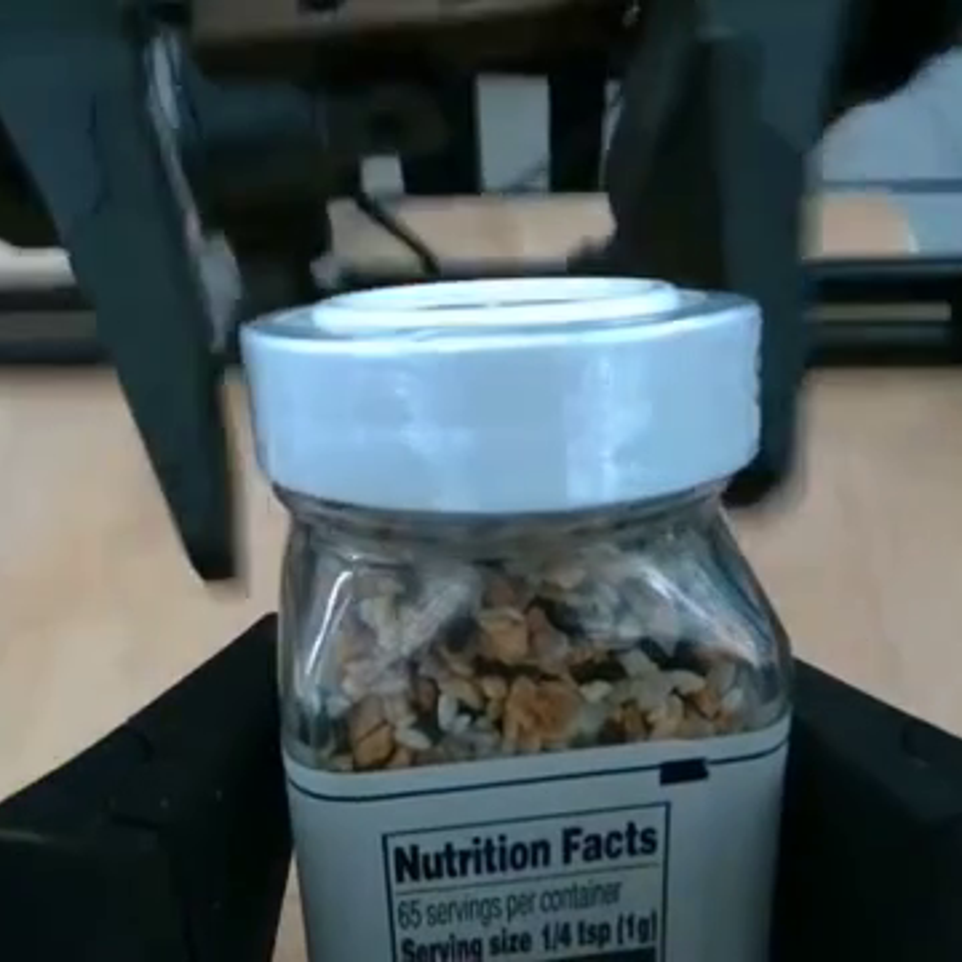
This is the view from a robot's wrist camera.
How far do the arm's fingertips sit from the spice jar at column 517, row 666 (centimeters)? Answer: 4.3 centimeters.
